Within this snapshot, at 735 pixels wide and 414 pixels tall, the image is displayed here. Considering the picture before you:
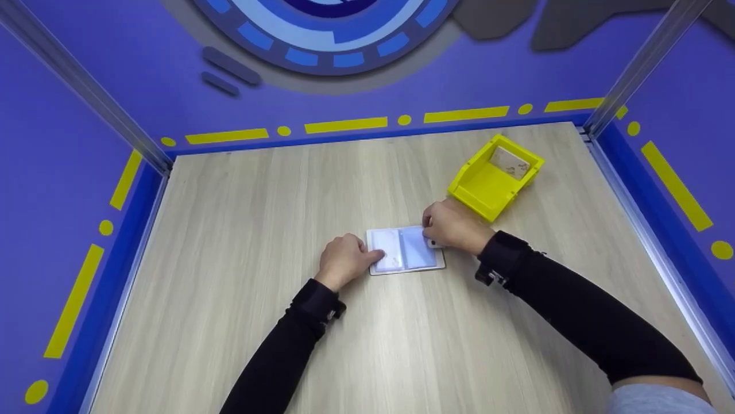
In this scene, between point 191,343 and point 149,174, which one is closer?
point 191,343

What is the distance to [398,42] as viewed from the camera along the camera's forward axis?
2.049 ft

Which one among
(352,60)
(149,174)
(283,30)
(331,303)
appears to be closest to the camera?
(331,303)

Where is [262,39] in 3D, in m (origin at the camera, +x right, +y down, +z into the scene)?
(-0.199, -0.321, 0.603)

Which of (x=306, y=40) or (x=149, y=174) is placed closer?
(x=306, y=40)

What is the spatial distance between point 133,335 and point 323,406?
1.362 ft

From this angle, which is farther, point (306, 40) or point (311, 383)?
point (306, 40)

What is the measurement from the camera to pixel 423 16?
1.920 feet

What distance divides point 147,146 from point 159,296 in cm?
40.7

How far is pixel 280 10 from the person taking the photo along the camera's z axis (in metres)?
0.561

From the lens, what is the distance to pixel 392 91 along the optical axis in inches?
28.64

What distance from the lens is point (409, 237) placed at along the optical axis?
678 mm

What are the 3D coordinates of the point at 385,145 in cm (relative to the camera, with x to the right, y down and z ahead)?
(6.1, -15.4, 83.1)

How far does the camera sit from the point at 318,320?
19.93 inches

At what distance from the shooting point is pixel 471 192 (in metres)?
0.695

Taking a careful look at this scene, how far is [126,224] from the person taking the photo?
745 millimetres

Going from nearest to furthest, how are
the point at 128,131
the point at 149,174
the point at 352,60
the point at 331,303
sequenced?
1. the point at 331,303
2. the point at 352,60
3. the point at 128,131
4. the point at 149,174

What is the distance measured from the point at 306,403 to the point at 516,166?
67.2 centimetres

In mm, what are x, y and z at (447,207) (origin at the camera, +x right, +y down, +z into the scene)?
(163, 11, 590)

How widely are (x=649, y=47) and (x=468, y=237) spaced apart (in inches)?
23.45

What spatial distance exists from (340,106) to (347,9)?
0.225m

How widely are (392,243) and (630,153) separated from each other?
63.6 centimetres

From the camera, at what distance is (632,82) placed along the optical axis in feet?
2.335
